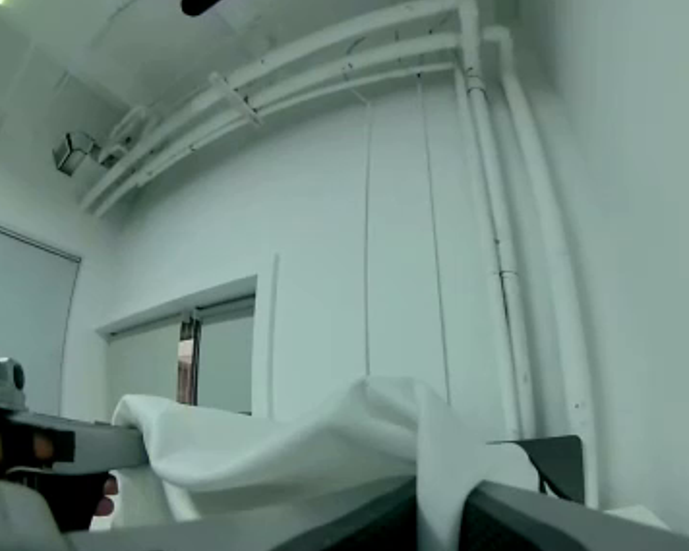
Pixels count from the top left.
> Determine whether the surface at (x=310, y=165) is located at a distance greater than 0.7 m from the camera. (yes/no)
Yes
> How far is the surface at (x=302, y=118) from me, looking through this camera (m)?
1.85 m
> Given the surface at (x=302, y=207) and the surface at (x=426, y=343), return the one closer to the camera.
The surface at (x=426, y=343)
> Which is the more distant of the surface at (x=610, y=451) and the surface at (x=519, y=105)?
The surface at (x=519, y=105)
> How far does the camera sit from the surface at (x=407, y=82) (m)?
1.56 m
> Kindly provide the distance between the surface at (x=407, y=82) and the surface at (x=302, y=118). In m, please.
0.66 m
